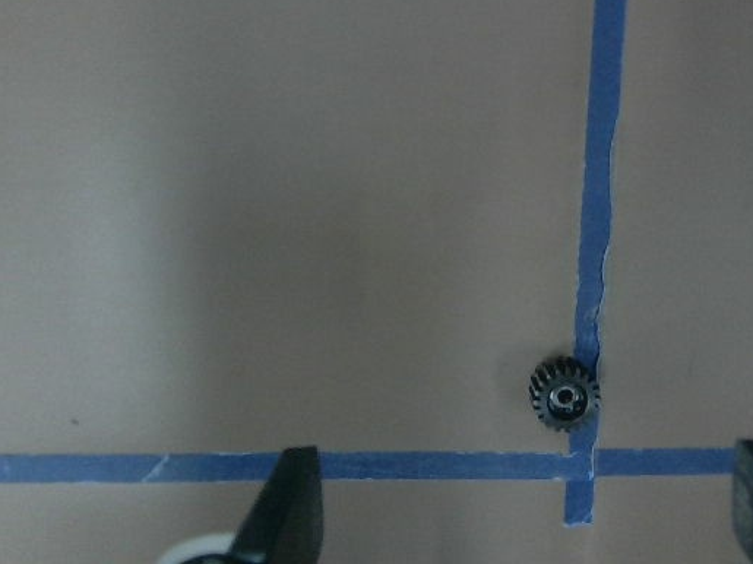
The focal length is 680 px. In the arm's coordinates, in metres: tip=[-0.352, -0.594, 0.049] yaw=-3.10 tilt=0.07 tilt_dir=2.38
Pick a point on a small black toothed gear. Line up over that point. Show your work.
Small black toothed gear: pixel (563, 389)
Spot straight below the gripper: (498, 367)
Error right in the image ≈ 0.020 m
Error up in the image ≈ -0.006 m
Image right, in the arm's axes = (cos(yaw), sin(yaw)) = (cos(-3.10), sin(-3.10)) = (-0.999, -0.042)
Image up, in the arm's axes = (-sin(yaw), cos(yaw)) = (0.042, -0.999)
Move = error right × image right + error up × image up = 0.020 × (-0.999, -0.042) + (-0.006) × (0.042, -0.999) = (-0.020, 0.005) m
New position = tip + move = (-0.352, -0.594) + (-0.020, 0.005) = (-0.372, -0.589) m
Length of the move = √((-0.020)² + 0.005²) = 0.021 m
Lined up to begin with (within 0.02 m)? 0.021 ≥ 0.02, so no
